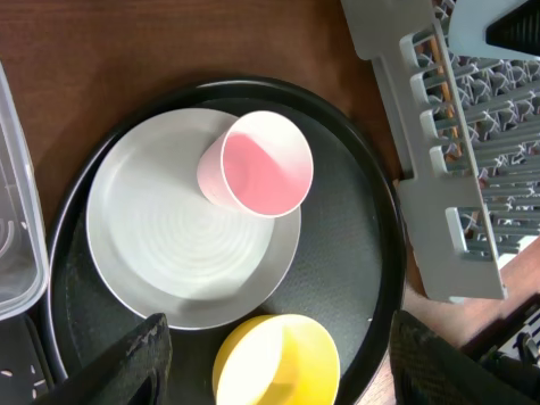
Query: Do you know how far the fingertips are from the black tray at x=341, y=287? A rough figure will do. Say it as you would aloud.
Result: Thirty-three centimetres.
Query: tcp to the pink cup at x=255, y=165 along the approach axis, how far
A rough figure will do. Say it as you would aloud.
Result: Twenty-four centimetres.
Query: Looking down the gripper's axis, how far ahead of the tips is the yellow bowl at x=277, y=361? A rough figure will do. Say it as you would aloud.
Result: Nineteen centimetres.
Query: Gripper needs to go left or right to reach the pink cup at x=255, y=165?
Result: Left.
Query: How far should the fingers shift up or down, in the wrist frame, to be in line with the yellow bowl at x=277, y=361? A rough figure will do. Say it as you would aloud.
Result: Twenty-three centimetres down.
